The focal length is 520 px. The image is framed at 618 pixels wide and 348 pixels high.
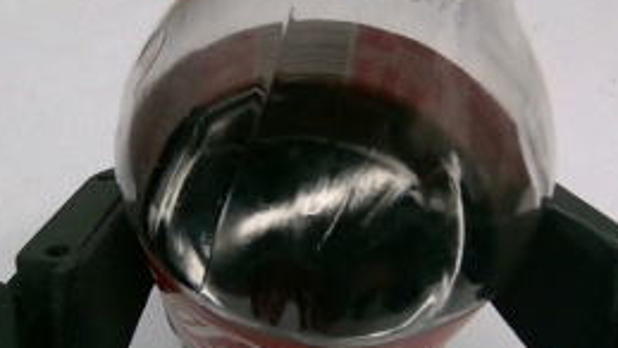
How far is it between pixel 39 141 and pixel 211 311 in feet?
0.50

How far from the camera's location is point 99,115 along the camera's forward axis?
0.20m

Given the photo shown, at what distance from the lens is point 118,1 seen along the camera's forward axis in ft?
0.79

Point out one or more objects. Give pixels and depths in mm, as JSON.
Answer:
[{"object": "small cola bottle", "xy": [318, 230], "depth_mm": 69}]

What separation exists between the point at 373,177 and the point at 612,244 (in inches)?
1.52

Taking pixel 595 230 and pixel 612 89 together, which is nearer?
pixel 595 230

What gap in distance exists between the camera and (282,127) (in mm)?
69

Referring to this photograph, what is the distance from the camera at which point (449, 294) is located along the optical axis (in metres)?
0.07

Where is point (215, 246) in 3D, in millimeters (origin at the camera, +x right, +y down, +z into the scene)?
(-13, 10, 71)

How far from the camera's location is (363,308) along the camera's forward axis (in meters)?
0.07

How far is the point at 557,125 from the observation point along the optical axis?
8.43 inches

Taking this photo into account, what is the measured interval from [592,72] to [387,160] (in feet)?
0.67

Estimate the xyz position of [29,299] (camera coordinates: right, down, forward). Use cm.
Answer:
(-3.9, 1.8, 6.9)

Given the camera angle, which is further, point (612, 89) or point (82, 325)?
point (612, 89)

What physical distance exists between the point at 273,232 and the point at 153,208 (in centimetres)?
1.9

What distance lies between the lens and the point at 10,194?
0.18m

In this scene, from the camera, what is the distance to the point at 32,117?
0.20 m

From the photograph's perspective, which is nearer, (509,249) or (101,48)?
(509,249)
